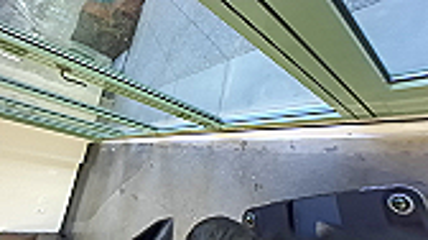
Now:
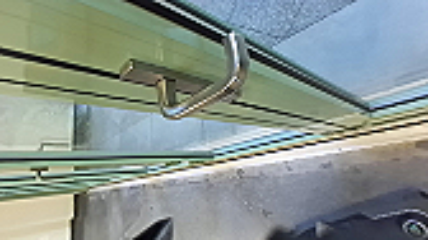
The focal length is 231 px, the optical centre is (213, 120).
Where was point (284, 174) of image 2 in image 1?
[285, 152]
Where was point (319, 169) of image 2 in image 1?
[322, 152]
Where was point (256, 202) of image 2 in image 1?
[250, 175]
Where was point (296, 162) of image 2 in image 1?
[302, 141]
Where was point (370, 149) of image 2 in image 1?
[382, 139]
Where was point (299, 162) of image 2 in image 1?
[304, 142]
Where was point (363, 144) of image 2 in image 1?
[376, 132]
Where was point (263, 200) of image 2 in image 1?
[258, 174]
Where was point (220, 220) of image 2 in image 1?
[211, 186]
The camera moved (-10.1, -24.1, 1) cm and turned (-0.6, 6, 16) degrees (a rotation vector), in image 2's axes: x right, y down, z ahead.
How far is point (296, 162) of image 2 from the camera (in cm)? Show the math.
Same point in image 1: (302, 141)
Lens distortion: small
Without the rotation = (302, 141) rotated by (0.6, -6, -16) degrees = (277, 117)
Parallax in y = 117 - 162 = -45 px
Pixels from centre = 117 - 120 = -3 px
Depth = (focal length * move down - pixels from centre * move ahead) / parallax = (231 * (-24.1) - (-3) * 1) / (-45) = (-5567.1 - (-3)) / (-45) = -5564.1 / (-45) = 123.6 cm
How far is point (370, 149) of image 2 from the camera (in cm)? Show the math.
Same point in image 1: (382, 139)
Lens distortion: small
Without the rotation = (382, 139) rotated by (0.6, -6, -16) degrees = (346, 94)
Parallax in y = 94 - 149 = -55 px
Pixels from centre = 94 - 120 = -26 px
Depth = (focal length * move down - pixels from centre * move ahead) / parallax = (231 * (-24.1) - (-26) * 1) / (-55) = (-5567.1 - (-26)) / (-55) = -5541.1 / (-55) = 100.7 cm
